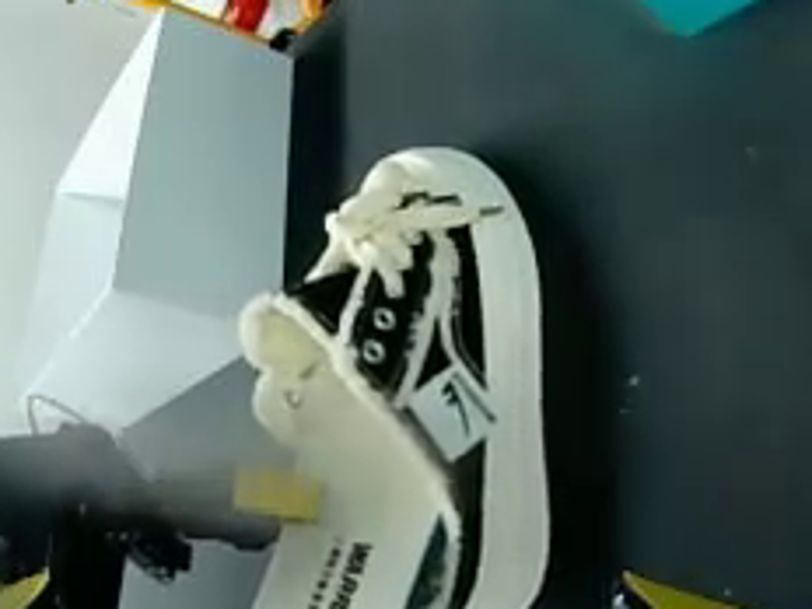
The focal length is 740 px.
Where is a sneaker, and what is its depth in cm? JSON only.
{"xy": [397, 362], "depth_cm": 30.9}
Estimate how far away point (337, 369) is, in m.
0.302
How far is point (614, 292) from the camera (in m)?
0.319
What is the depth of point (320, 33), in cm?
65.9
